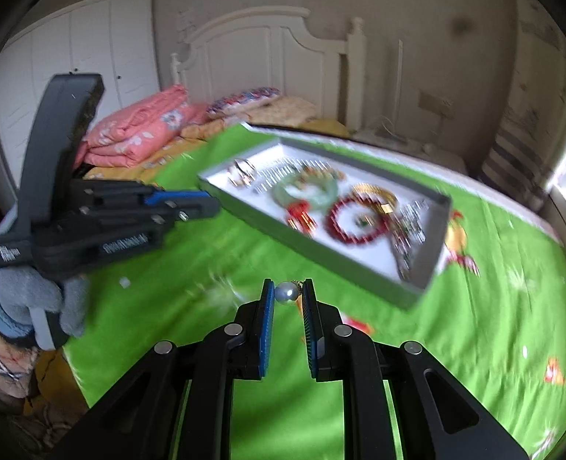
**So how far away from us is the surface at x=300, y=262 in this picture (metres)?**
0.211 metres

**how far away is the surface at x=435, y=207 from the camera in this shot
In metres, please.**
0.244 metres

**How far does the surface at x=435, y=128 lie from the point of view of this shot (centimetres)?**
78.0 centimetres

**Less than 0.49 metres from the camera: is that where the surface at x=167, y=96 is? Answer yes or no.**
no

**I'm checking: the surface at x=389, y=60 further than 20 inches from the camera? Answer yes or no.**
yes

